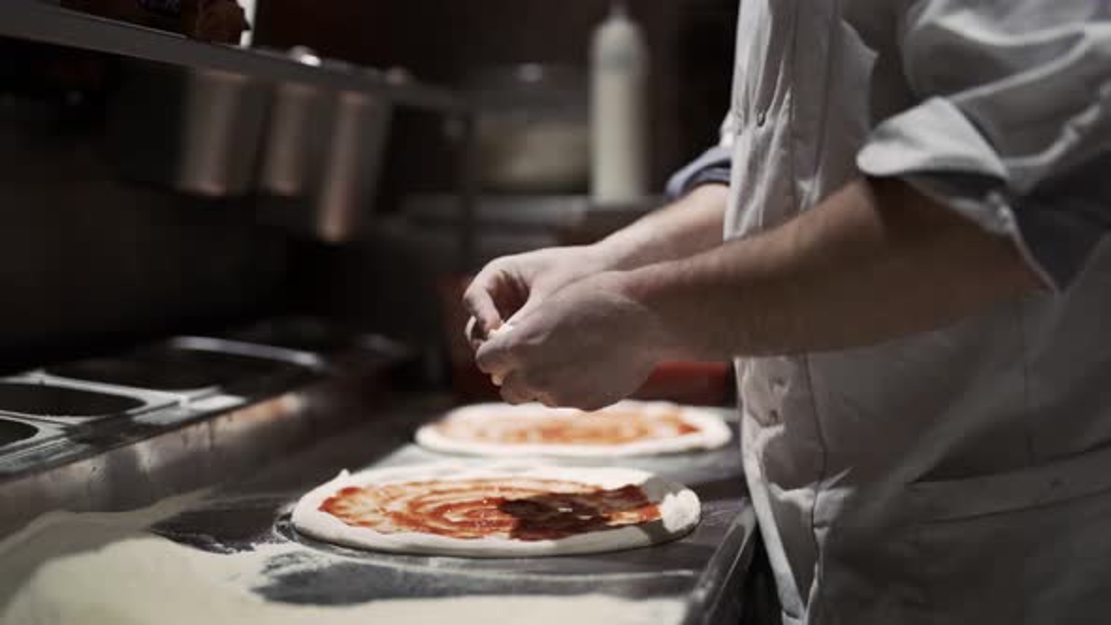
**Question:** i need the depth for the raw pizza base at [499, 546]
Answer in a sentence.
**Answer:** The distance between the lens and the raw pizza base at [499, 546] is 123.5 cm.

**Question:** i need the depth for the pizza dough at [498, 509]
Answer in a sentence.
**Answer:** The distance between the lens and the pizza dough at [498, 509] is 134.3 cm.

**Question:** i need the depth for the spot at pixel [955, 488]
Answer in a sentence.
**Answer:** The distance between the lens and the spot at pixel [955, 488] is 120.9 cm.

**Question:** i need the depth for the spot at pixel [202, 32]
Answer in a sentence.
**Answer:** The distance between the lens and the spot at pixel [202, 32] is 129.9 cm.

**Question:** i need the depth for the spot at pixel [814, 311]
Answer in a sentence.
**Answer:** The distance between the lens and the spot at pixel [814, 311] is 112.2 cm.

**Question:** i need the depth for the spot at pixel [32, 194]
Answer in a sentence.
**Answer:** The distance between the lens and the spot at pixel [32, 194] is 158.7 cm.

